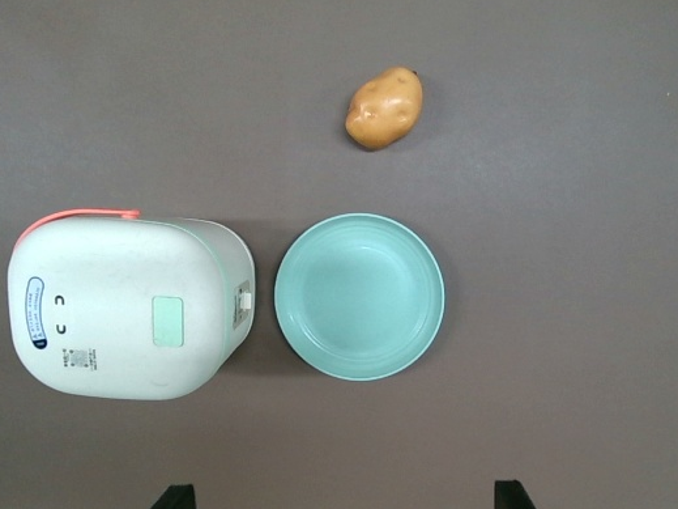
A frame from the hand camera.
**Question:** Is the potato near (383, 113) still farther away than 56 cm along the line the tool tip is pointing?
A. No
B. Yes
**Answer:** A

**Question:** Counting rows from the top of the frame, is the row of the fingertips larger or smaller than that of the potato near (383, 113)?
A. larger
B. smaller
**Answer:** A

